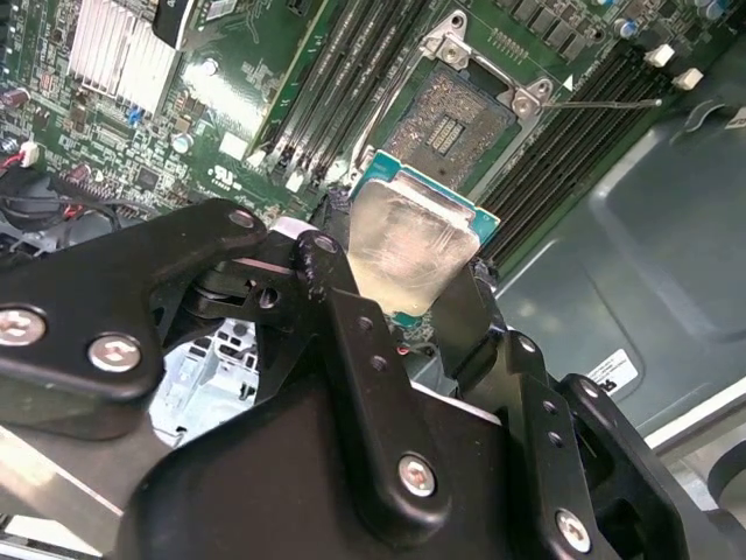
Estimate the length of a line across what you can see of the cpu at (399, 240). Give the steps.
True size ≈ 4.0 cm
Opposite edges: (350, 210), (454, 274)
Size in pixels = √((454 - 350)² + (274 - 210)²) = 122 px
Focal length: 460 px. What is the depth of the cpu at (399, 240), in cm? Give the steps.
Distance = focal length × true size / size in pixels = 460 × 4.0 / 122 = 15.1 cm
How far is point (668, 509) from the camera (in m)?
0.085
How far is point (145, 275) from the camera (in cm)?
7.6
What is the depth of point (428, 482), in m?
0.063
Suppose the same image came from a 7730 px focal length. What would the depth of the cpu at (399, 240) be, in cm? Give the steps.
Distance = focal length × true size / size in pixels = 7730 × 4.0 / 122 = 253.4 cm
